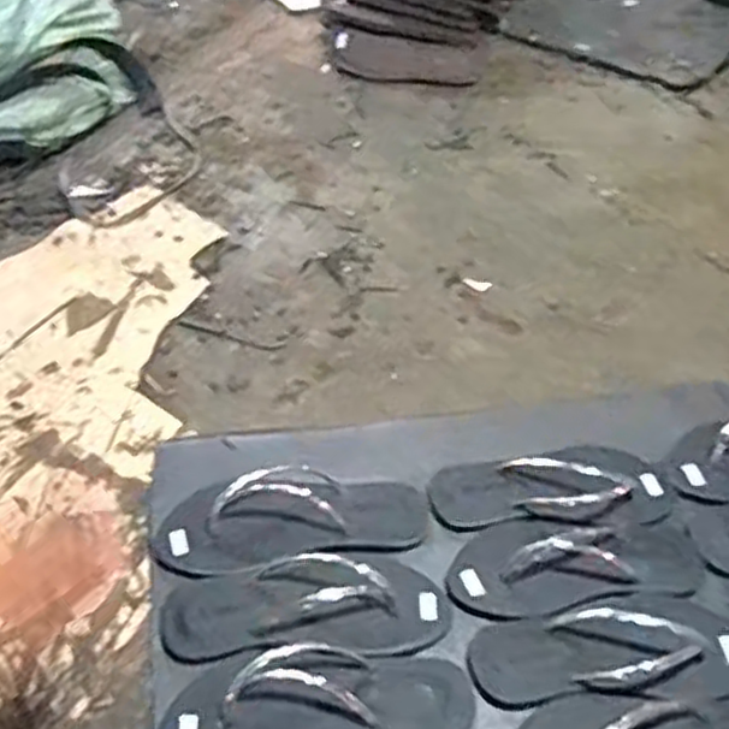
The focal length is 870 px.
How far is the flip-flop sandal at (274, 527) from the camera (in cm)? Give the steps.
Edge pixels: (153, 535), (426, 498)
True size ~ 26.2 cm
Size in the image = sqrt((426 - 153)**2 + (535 - 498)**2) = 275 px
Depth = focal length * true size / size in the image = 870 * 26.2 / 275 = 82.9 cm
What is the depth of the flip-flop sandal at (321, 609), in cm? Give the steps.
Edge pixels: (158, 616), (449, 603)
True size ~ 25.4 cm
Size in the image = sqrt((449 - 158)**2 + (616 - 603)**2) = 291 px
Depth = focal length * true size / size in the image = 870 * 25.4 / 291 = 75.9 cm
